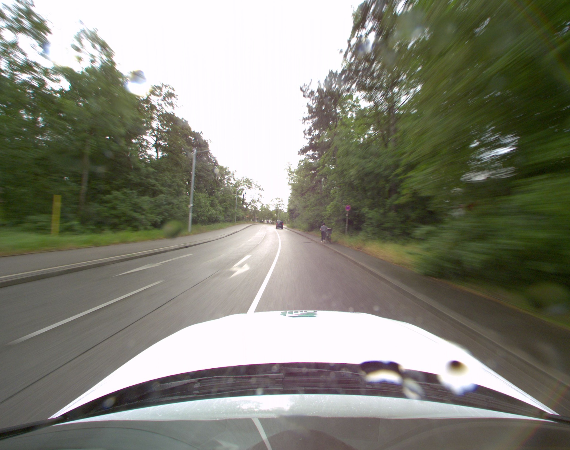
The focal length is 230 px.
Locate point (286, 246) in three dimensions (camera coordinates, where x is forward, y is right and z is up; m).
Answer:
(15.91, 0.17, -1.48)

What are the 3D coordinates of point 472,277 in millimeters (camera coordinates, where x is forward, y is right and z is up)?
(5011, 4345, -1195)

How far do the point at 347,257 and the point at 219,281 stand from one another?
5.96 metres

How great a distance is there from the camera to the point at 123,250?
36.5 ft

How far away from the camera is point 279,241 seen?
2004 centimetres

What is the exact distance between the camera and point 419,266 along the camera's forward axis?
20.5 feet

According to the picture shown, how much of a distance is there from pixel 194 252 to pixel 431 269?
11023 millimetres

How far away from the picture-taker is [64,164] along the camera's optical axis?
52.6ft

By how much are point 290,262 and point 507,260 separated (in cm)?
655

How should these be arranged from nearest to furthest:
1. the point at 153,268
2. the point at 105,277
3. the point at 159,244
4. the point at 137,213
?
the point at 105,277
the point at 153,268
the point at 159,244
the point at 137,213

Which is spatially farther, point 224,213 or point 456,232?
point 224,213

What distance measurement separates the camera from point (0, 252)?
26.8 ft

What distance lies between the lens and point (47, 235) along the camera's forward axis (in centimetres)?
1152

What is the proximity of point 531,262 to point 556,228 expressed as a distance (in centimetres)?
66

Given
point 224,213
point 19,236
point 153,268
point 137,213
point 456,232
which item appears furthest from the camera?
point 224,213

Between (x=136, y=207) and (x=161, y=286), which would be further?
(x=136, y=207)

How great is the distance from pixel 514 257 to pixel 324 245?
11.9 metres

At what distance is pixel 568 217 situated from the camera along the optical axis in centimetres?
239

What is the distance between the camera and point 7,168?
14168 millimetres

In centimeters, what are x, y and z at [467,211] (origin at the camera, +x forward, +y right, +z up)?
(454, 382, 27)

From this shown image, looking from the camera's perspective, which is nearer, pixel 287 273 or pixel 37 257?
pixel 287 273

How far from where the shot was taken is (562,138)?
278 centimetres

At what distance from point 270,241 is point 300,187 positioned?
1122 inches
